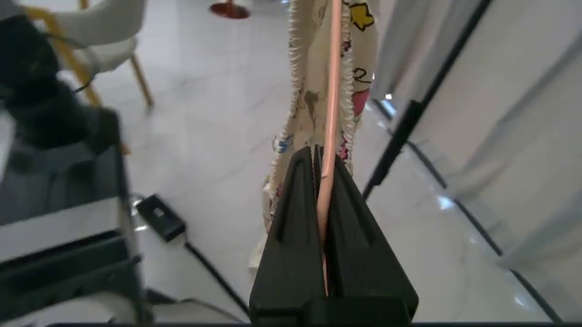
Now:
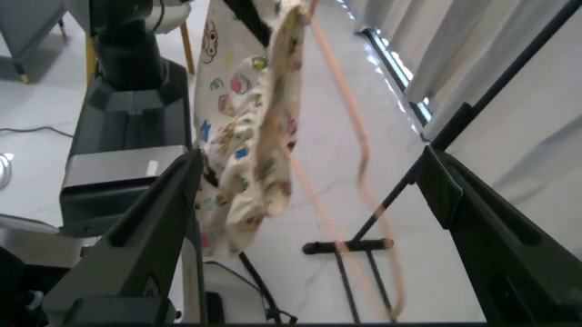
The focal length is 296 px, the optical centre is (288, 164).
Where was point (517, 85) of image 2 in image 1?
[467, 70]
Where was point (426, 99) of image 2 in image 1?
[388, 95]
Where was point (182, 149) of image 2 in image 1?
[116, 202]
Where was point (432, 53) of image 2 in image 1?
[385, 50]
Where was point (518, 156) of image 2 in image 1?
[480, 138]
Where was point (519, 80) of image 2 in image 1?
[468, 65]
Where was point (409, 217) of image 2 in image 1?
[388, 214]
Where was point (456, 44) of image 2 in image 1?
[406, 38]
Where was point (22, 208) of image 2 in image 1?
out of view
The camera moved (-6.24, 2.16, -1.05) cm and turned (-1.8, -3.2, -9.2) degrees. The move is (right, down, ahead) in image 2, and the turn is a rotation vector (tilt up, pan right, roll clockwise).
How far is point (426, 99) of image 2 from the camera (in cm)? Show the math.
In image 1: (388, 95)
Lens distortion: small
With the camera's turn undone = (388, 95) rotated by (1.8, 3.2, 9.2) degrees = (418, 102)
Disparity in x = 418 - 426 = -8 px, too small to triangulate
Estimated depth ≈ 201.7 cm
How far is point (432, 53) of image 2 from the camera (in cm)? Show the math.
In image 1: (385, 50)
Lens distortion: small
With the camera's turn undone = (385, 50) rotated by (1.8, 3.2, 9.2) degrees = (423, 56)
Disparity in x = 423 - 432 = -9 px, too small to triangulate
Estimated depth ≈ 181.8 cm
